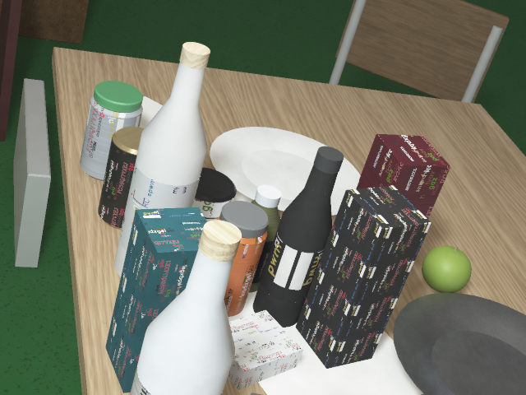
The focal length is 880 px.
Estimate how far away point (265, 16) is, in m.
4.332
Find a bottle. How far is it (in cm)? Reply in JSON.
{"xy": [193, 326], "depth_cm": 69.2}
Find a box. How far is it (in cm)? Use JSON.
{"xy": [260, 350], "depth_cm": 98.1}
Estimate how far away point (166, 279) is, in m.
0.844
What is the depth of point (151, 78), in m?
1.535
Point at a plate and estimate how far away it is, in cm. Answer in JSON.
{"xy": [274, 163], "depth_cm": 139.1}
